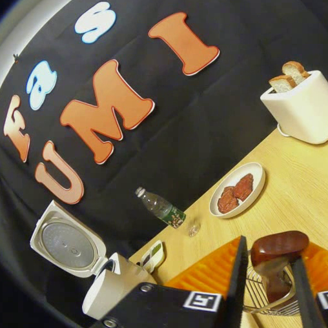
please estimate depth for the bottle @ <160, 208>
59.2 cm
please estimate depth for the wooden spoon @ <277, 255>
10.0 cm
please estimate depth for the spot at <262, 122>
70.3 cm
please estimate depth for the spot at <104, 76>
74.2 cm
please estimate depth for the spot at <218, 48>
63.7 cm
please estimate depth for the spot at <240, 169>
59.4 cm
